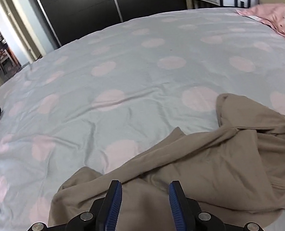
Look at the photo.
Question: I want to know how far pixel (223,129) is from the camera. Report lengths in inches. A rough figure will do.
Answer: Roughly 8 inches from the viewpoint.

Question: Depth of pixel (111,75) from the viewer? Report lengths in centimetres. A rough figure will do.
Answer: It's roughly 40 centimetres from the lens.

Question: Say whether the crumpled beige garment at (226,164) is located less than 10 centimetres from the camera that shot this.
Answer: no

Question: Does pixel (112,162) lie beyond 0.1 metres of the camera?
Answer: yes

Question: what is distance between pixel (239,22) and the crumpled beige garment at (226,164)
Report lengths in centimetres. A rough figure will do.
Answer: Close to 65 centimetres.

